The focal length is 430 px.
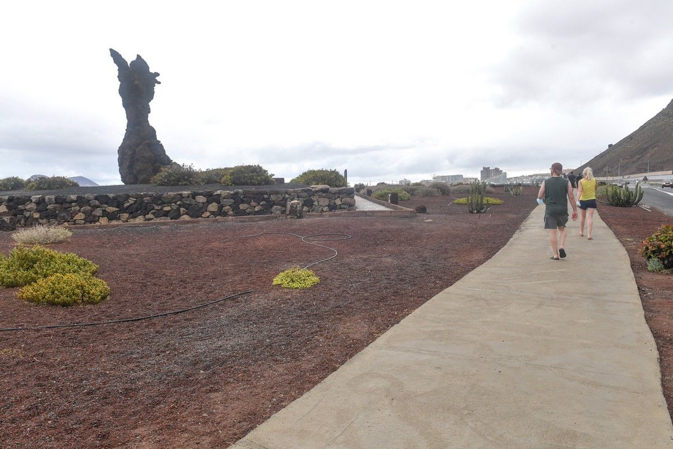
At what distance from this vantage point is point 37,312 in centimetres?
547

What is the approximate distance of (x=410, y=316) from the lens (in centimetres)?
488

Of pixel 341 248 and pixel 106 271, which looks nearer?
pixel 106 271

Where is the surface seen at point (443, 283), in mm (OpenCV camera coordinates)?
(1664, 913, 6723)

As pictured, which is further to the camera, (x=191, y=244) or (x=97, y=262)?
(x=191, y=244)

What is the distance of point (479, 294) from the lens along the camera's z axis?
574 cm

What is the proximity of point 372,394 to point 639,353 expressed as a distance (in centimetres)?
247

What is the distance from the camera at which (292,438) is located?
264 cm

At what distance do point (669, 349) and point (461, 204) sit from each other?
2165cm

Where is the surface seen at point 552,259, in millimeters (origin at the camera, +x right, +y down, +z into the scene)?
(3975, 646, 7957)

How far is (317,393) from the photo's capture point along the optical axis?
3.20m

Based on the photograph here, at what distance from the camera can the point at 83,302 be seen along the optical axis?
589 cm

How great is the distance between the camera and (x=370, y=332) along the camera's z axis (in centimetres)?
460

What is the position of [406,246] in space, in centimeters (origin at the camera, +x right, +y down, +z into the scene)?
(168, 53, 1032)

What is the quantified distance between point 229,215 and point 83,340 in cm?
1258

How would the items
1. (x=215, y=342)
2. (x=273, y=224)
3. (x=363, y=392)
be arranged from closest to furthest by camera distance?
(x=363, y=392), (x=215, y=342), (x=273, y=224)

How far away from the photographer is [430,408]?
114 inches

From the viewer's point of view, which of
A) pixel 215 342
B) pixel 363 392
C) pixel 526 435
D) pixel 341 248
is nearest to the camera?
pixel 526 435

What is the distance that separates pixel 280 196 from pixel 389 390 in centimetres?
1524

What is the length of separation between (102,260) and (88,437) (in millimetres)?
6864

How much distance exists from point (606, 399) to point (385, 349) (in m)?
1.72

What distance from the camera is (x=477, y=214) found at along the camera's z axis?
18578 mm
